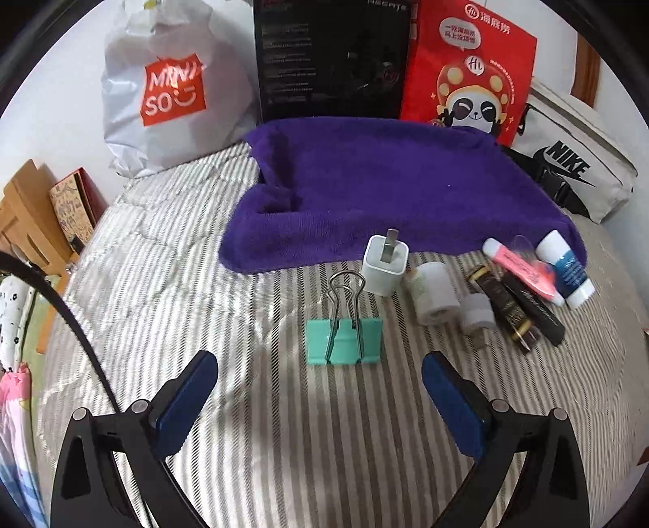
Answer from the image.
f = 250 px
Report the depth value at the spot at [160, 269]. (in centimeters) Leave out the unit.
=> 18.0
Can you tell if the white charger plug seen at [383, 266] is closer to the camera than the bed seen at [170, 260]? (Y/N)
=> Y
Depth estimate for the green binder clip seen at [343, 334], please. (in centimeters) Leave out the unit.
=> 13.5
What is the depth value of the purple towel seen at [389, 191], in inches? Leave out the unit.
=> 8.9
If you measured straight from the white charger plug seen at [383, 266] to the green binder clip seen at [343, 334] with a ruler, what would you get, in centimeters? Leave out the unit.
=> 4.7
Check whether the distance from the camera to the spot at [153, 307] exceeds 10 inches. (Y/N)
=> N
